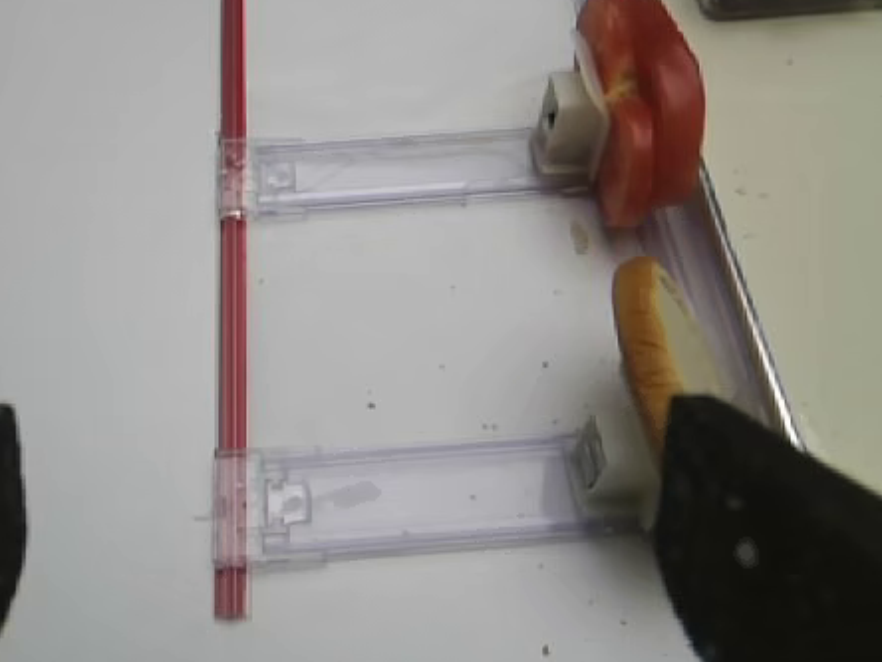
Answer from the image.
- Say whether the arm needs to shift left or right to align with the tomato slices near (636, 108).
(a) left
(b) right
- (b) right
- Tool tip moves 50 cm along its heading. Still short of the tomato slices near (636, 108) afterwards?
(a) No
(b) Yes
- (a) No
